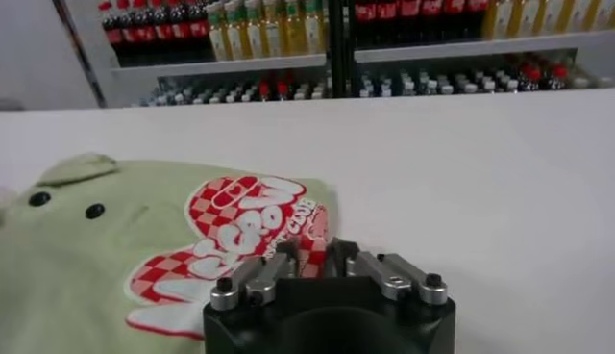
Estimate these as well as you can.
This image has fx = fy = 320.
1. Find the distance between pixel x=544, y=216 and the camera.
I'd estimate 9.6 in.
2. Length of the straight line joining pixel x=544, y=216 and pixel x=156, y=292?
Looks like 11.6 in.
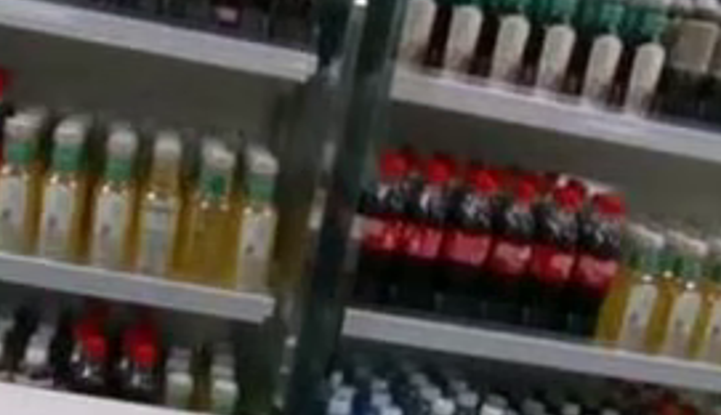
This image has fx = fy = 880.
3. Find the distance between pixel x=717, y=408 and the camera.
I'd estimate 70.8 in.
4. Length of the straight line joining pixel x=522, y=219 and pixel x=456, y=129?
Looks like 11.3 in.
